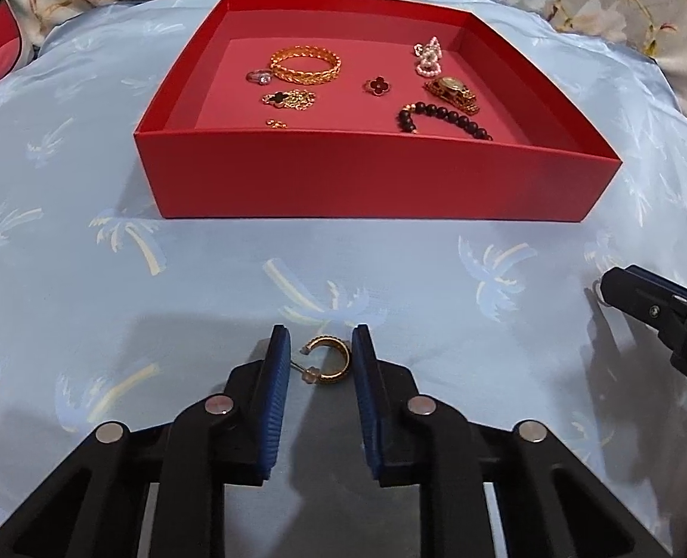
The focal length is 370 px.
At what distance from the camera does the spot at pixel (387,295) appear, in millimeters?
148
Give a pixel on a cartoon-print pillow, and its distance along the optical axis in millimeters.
No cartoon-print pillow visible
